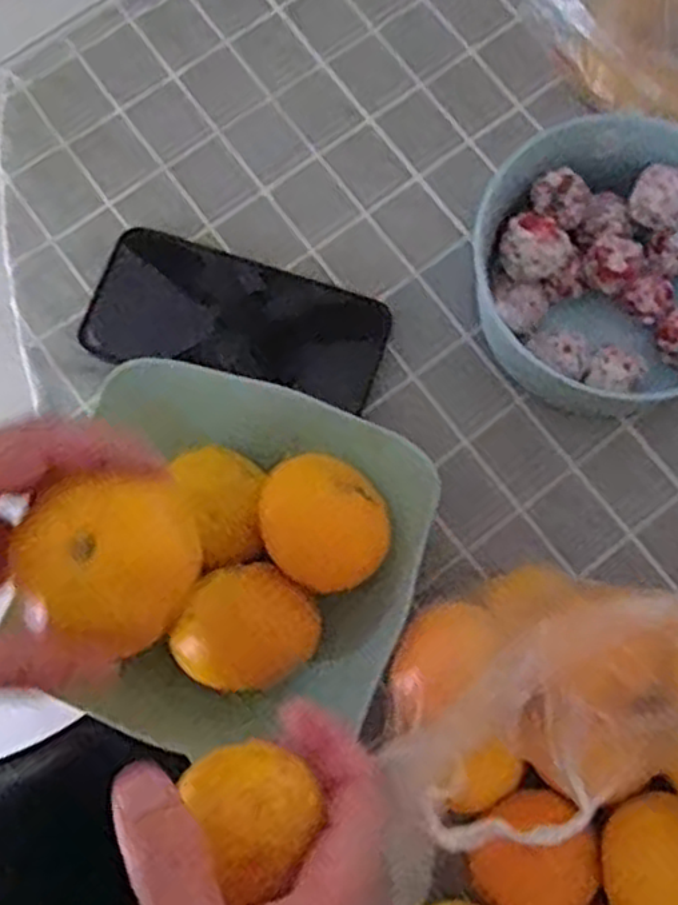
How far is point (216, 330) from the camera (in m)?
0.488
